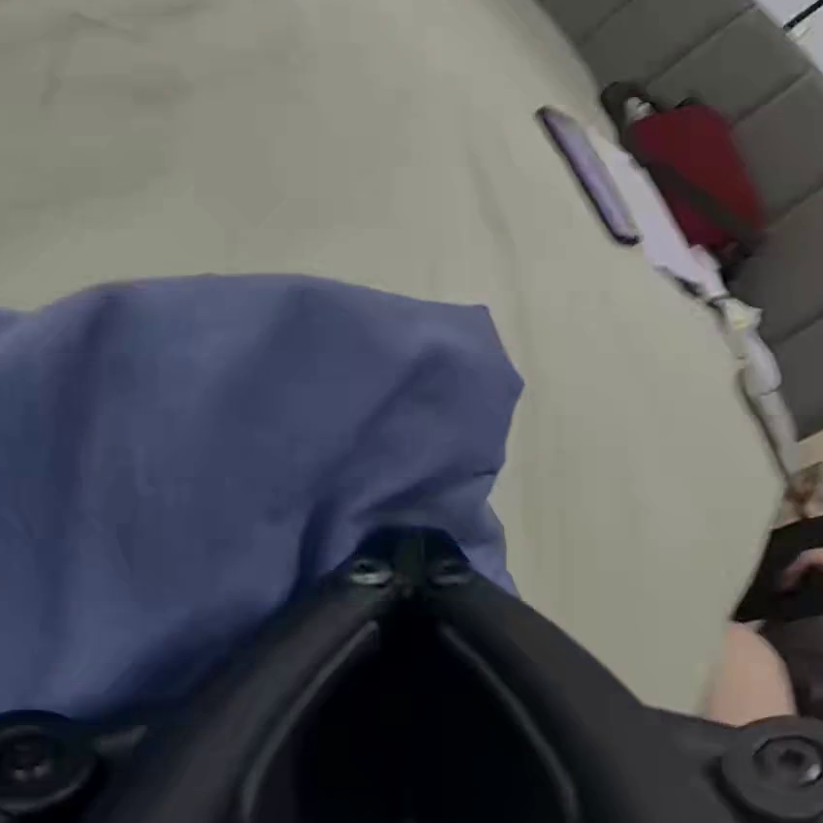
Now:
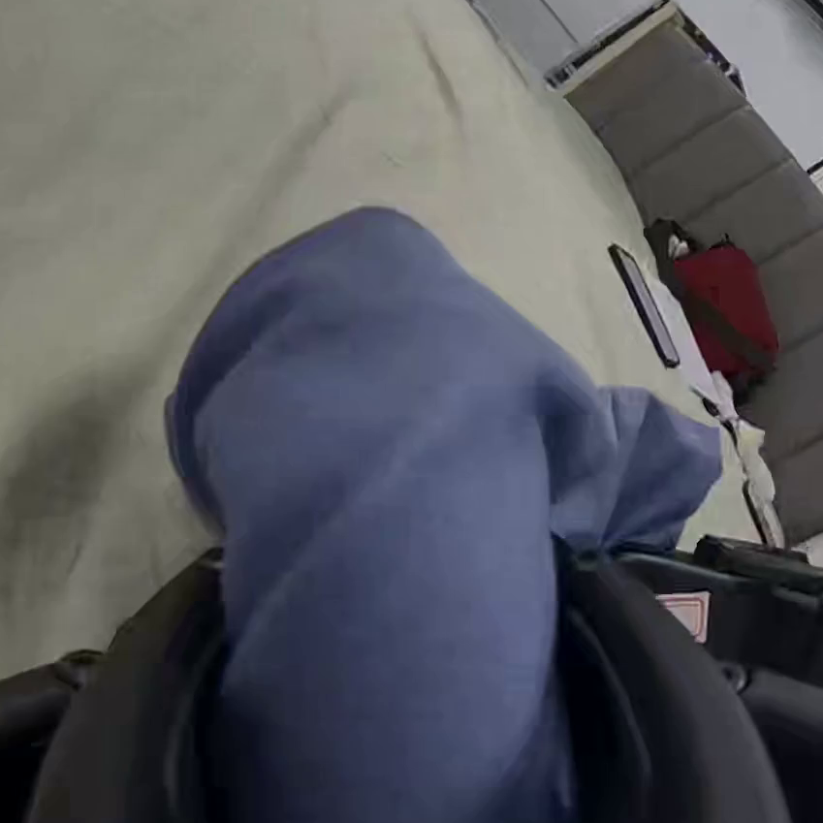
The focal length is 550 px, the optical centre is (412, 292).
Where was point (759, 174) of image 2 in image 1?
[723, 25]
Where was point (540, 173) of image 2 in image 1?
[428, 29]
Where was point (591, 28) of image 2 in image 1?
out of view
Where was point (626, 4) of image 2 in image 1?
out of view
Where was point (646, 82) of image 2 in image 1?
out of view
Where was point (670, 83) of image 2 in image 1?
out of view
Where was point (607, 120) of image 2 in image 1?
out of view
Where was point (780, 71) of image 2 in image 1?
out of view
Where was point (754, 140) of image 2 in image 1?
out of view
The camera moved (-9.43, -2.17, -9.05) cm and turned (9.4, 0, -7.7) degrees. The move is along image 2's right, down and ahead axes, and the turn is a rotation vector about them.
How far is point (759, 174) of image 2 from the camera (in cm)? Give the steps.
Same point in image 1: (723, 25)
Lens distortion: too large to triangulate
Depth by eye ≈ 91.9 cm
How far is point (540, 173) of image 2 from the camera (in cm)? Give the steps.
Same point in image 1: (428, 29)
Lens distortion: too large to triangulate
Depth by eye ≈ 55.4 cm
